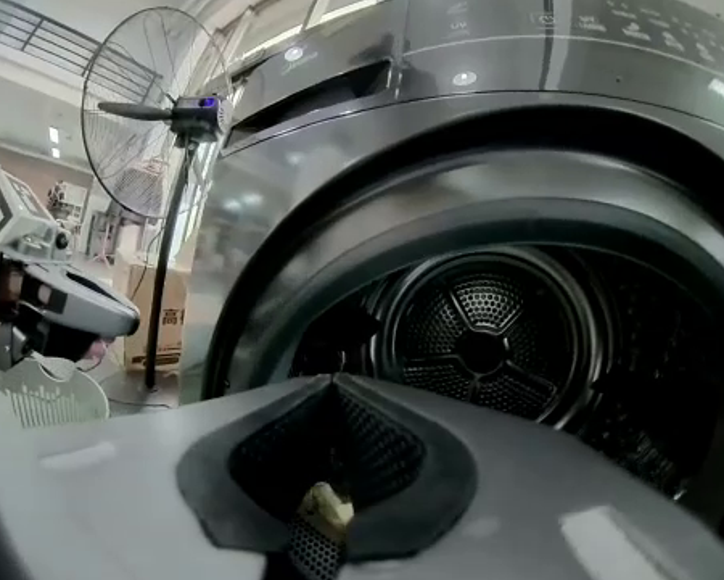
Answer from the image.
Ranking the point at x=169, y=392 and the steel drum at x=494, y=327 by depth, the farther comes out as the point at x=169, y=392.
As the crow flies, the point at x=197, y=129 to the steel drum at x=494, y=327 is 102.1 centimetres.
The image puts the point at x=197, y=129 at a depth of 57.2 centimetres.
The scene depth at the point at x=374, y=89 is 12.6 centimetres.
